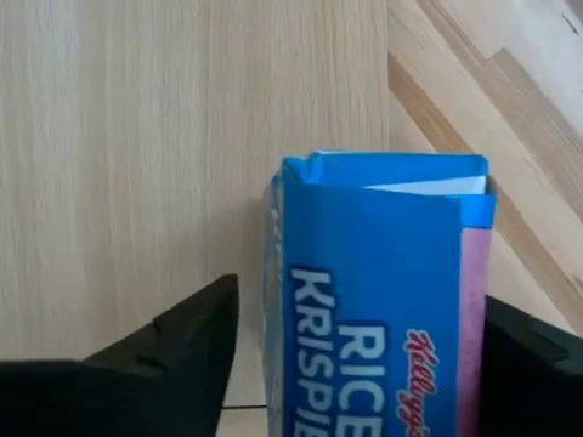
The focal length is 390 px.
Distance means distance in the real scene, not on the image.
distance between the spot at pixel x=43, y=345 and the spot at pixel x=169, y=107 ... 12.7 cm
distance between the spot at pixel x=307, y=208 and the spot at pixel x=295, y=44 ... 14.2 cm
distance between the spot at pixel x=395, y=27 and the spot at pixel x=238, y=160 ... 12.4 cm
